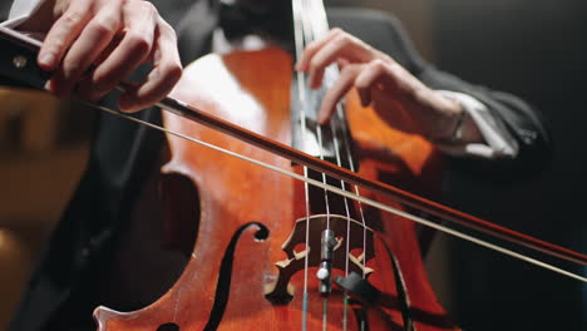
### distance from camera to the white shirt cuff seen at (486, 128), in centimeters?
approximately 68.6 cm

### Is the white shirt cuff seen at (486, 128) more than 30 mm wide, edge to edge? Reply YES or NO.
YES

